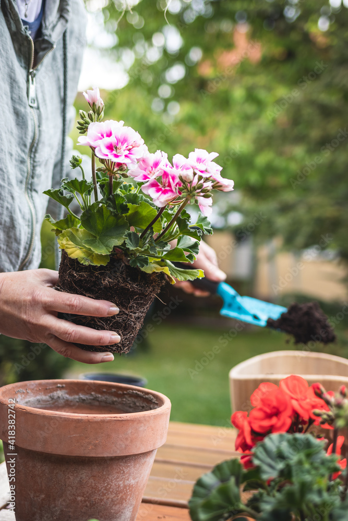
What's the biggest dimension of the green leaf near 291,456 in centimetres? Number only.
8.2

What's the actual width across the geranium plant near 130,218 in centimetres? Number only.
27.7

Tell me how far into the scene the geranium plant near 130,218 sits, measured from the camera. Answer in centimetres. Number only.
84.6

